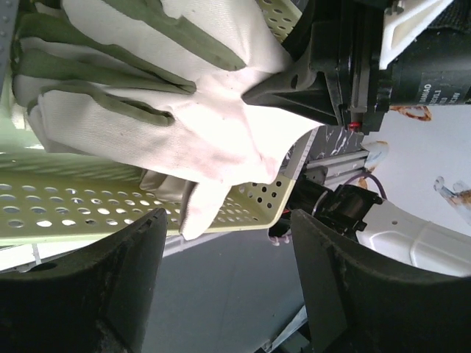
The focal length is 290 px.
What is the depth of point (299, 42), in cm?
16.5
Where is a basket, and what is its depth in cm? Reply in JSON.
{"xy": [59, 198], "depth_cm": 21.2}
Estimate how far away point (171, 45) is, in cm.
15.9
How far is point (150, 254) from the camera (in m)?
0.12
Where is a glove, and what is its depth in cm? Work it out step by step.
Location: (133, 82)
Edges: (68, 151), (269, 29)
Apparent span = sqrt((269 - 68)**2 + (151 - 29)**2) = 235 px
Actual span ~ 13.5 cm
Distance = focal length * actual span / apparent span = 290 * 13.5 / 235 = 16.7 cm
